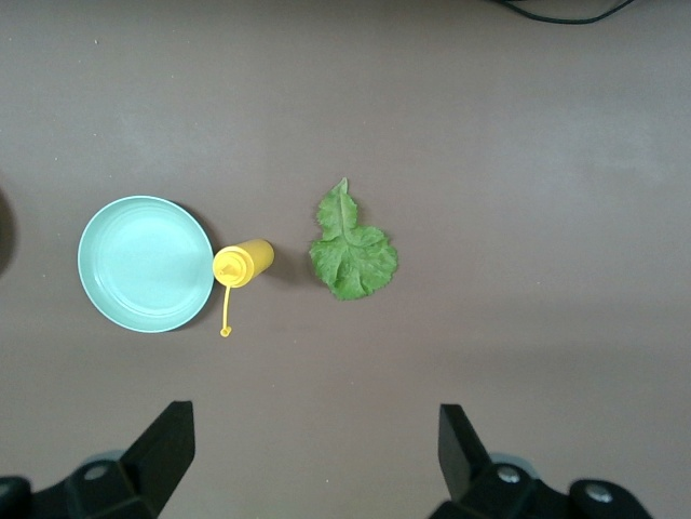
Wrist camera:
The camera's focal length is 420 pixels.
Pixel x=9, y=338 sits 644 millimeters from the camera.
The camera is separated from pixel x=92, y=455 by 669 millimeters.
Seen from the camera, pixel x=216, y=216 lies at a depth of 607 millimeters.
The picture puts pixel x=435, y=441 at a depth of 649 millimeters.
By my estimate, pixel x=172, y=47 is 574 millimeters from the camera.
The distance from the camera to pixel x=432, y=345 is 626 millimeters.
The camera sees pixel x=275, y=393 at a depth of 645 millimeters.
